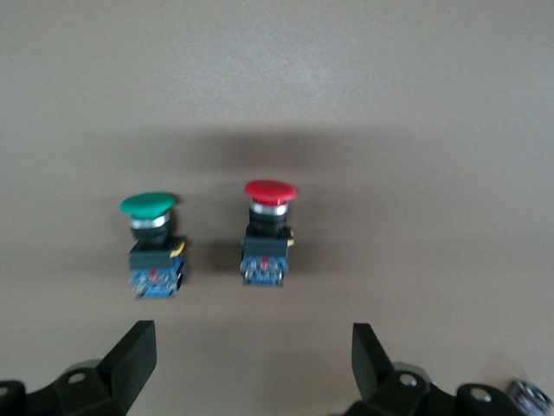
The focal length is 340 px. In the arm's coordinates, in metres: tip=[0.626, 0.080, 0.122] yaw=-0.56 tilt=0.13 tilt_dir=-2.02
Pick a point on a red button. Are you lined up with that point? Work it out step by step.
Red button: at (270, 230)
Where the gripper would land: (261, 258)
Gap right in the image ≈ 0.007 m
Gap up in the image ≈ 0.021 m
Image right, in the arm's axes = (cos(yaw), sin(yaw)) = (cos(-0.56), sin(-0.56)) = (0.847, -0.531)
Image up, in the arm's axes = (-sin(yaw), cos(yaw)) = (0.531, 0.847)
Move = gap right · image right + gap up · image up = 0.007 · (0.847, -0.531) + 0.021 · (0.531, 0.847) = (0.017, 0.014) m
New position = tip + move = (0.626, 0.080) + (0.017, 0.014) = (0.643, 0.094) m
Distance to move = √(0.017² + 0.014²) = 0.022 m
Lined up (within 0.02 m)? 0.022 ≥ 0.02, so no
